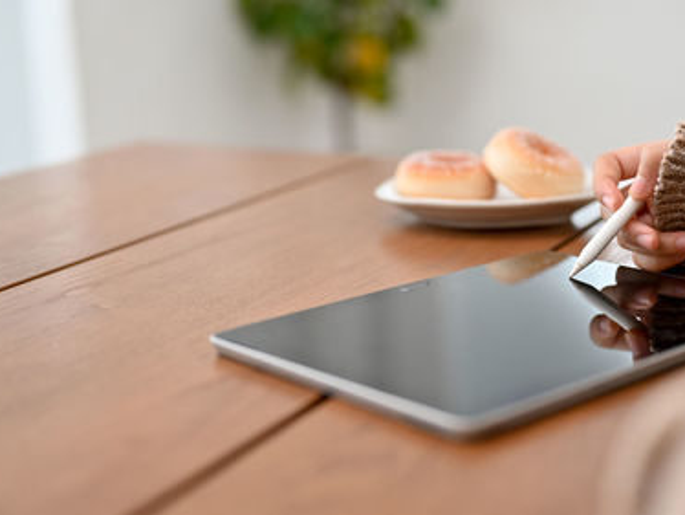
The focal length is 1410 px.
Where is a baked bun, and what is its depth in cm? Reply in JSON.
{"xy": [532, 164], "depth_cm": 96.2}
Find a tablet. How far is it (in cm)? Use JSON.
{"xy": [497, 339], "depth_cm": 70.0}
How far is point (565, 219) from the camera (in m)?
0.993
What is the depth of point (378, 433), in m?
0.632
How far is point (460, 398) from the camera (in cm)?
63.5
